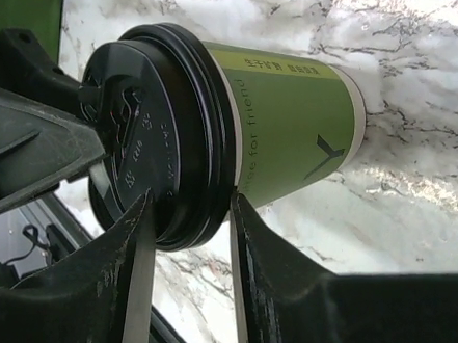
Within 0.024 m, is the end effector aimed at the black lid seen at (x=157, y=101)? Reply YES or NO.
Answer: NO
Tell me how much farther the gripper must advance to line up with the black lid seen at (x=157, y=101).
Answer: Close to 0.02 m.
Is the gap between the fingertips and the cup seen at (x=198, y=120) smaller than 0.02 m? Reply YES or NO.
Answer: NO
